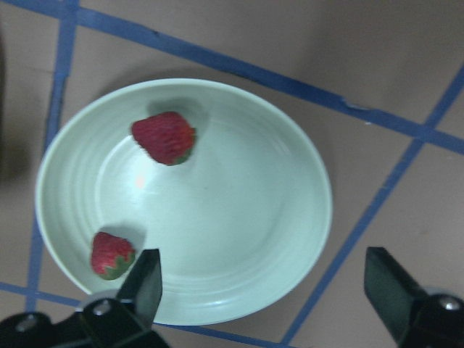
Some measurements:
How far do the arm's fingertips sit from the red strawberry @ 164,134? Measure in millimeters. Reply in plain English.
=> Right now, the red strawberry @ 164,134 is 101 mm from the gripper tips.
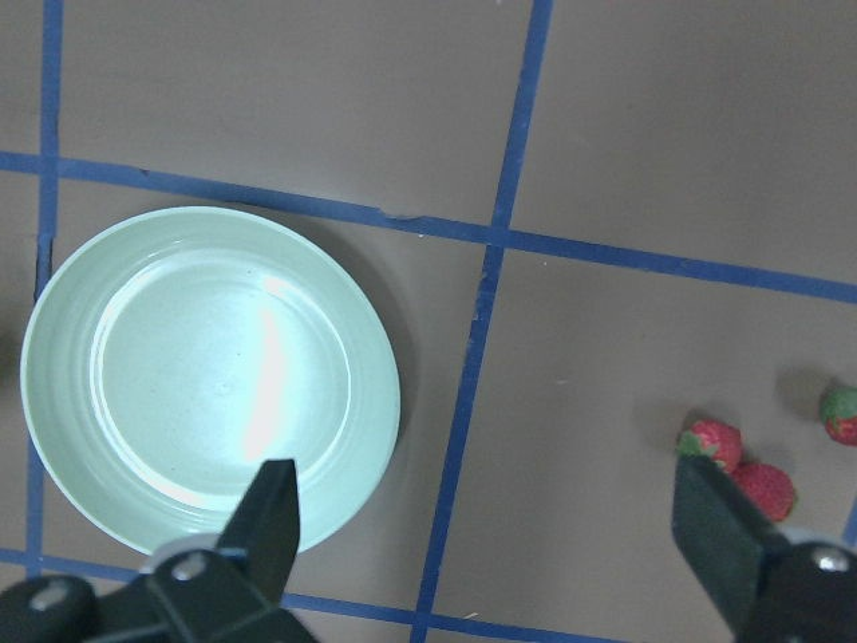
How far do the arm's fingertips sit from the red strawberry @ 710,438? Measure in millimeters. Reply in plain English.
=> Right now, the red strawberry @ 710,438 is 220 mm from the gripper tips.
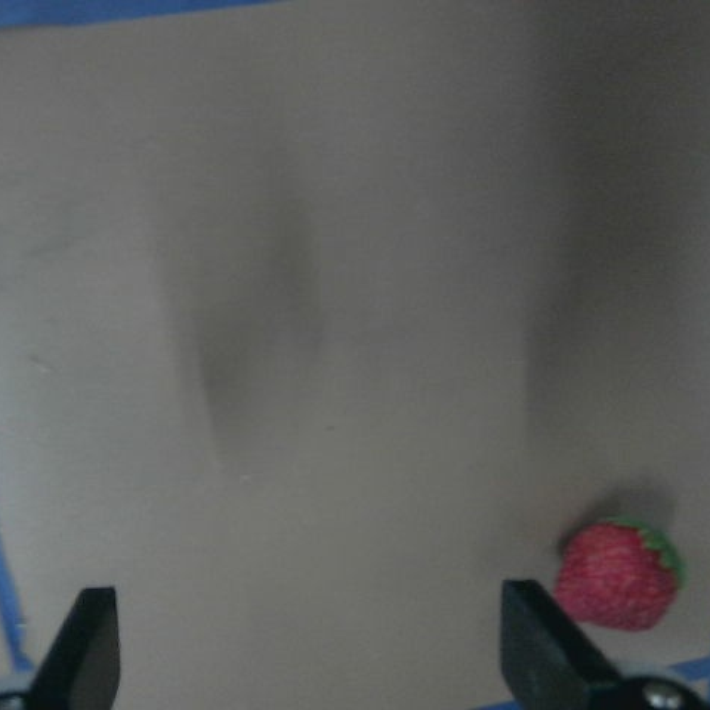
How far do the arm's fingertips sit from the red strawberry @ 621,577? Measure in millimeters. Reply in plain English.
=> Right now, the red strawberry @ 621,577 is 103 mm from the gripper tips.
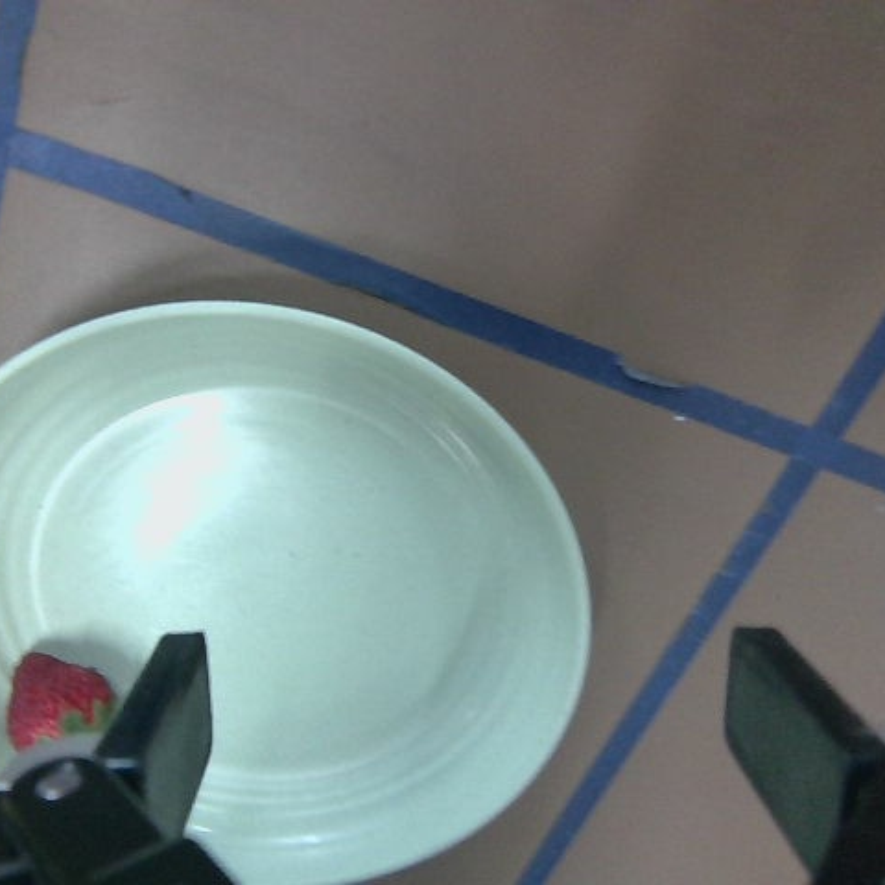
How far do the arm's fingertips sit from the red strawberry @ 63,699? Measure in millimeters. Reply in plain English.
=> Right now, the red strawberry @ 63,699 is 155 mm from the gripper tips.
